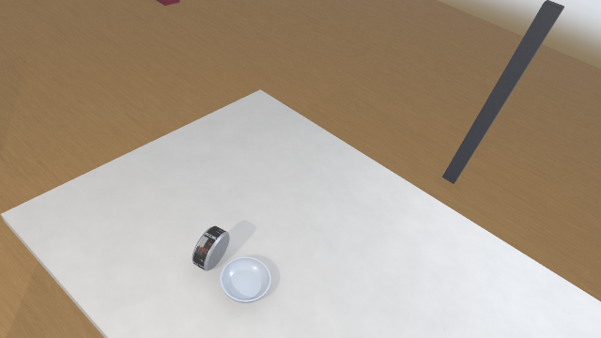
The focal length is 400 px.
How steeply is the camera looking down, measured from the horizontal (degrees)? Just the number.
42
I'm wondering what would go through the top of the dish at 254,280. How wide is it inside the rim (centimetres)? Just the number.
9.3
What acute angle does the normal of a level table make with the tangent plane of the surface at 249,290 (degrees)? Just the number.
90
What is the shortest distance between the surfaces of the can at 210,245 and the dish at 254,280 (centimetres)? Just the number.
2.1
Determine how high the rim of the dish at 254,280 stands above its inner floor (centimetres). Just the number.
2.1
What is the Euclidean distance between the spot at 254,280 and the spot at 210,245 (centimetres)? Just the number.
12.3
